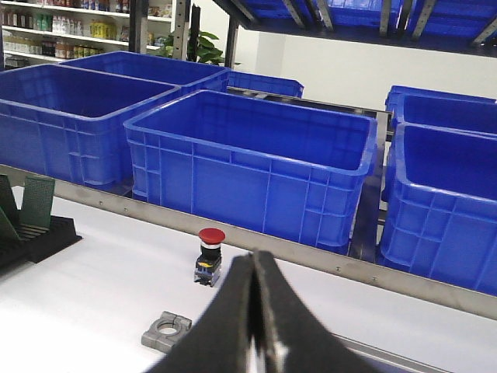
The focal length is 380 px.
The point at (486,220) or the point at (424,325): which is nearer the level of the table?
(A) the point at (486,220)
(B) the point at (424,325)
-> B
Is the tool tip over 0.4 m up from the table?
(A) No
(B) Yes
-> A
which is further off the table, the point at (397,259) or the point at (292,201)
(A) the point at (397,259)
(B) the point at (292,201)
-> B
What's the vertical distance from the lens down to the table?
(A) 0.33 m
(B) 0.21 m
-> A
